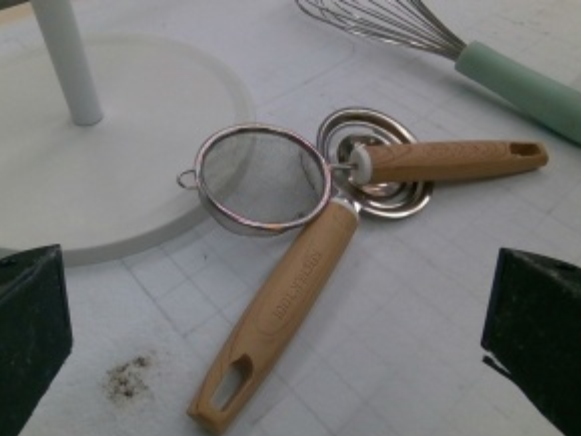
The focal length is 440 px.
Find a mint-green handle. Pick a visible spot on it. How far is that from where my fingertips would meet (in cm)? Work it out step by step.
Where the fingertips would meet: pixel (272, 263), depth ≈ 11.2 cm
Mint-green handle: pixel (549, 101), depth ≈ 26.7 cm
Ahead = object depth − fingertip depth = 26.7 − 11.2 = 15.5 cm
Right of the fingertips ≈ 18.7 cm
Down from the fingertips ≈ -9.2 cm
Straight-line distance = √(ahead² + right² + down²) = √(15.5² + 18.7² + (-9.2)²) = 26.0 cm
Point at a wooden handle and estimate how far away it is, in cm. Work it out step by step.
Position in the image: (437, 161)
Edges: (450, 142), (451, 178)
Size in pixels = √((451 − 450)² + (178 − 142)²) = 36 px
True size ≈ 2.0 cm
Distance = focal length × true size ÷ size in pixels = 440 × 2.0 ÷ 36 = 24.4 cm
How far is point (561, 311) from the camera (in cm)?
7.6
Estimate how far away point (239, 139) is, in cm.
25.7
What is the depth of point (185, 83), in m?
0.29
